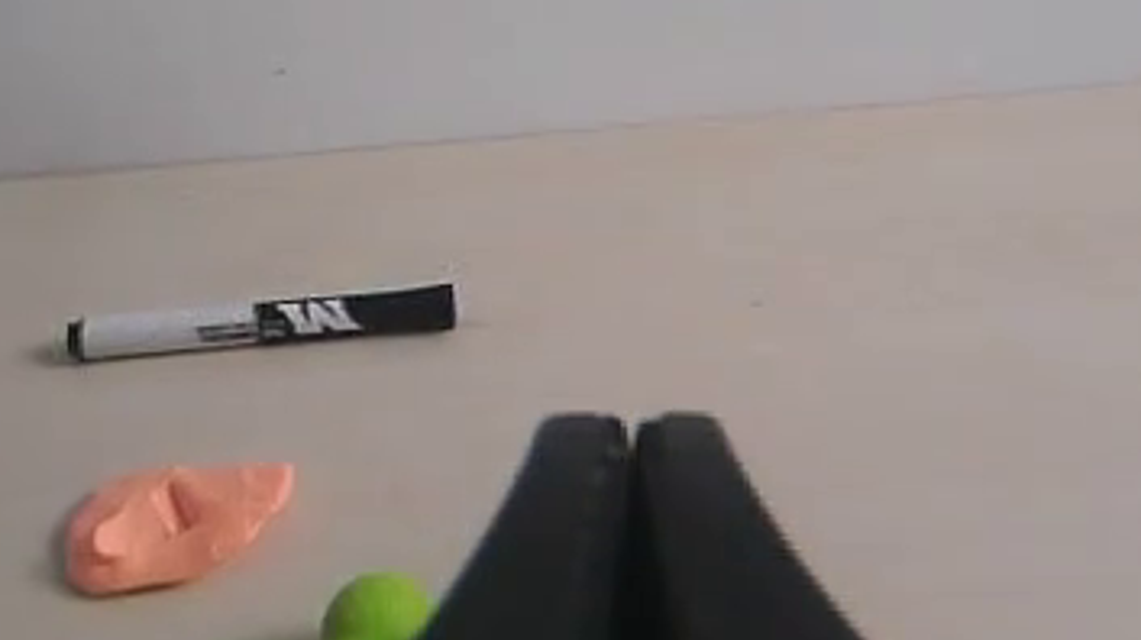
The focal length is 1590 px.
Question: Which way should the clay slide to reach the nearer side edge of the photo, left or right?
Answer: left

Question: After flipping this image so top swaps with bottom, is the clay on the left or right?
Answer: left

